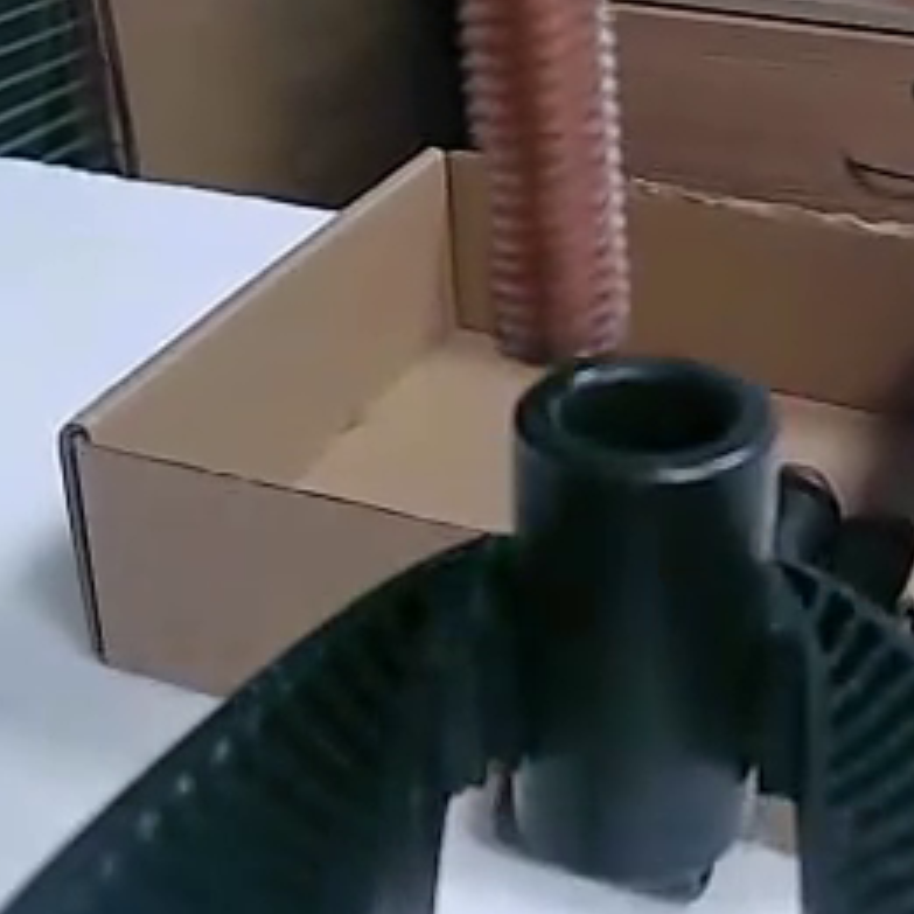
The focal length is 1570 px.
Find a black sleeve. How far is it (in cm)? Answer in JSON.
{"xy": [642, 607], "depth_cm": 12.7}
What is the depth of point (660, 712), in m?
0.131
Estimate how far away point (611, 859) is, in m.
0.136
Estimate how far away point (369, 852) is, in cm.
9.8
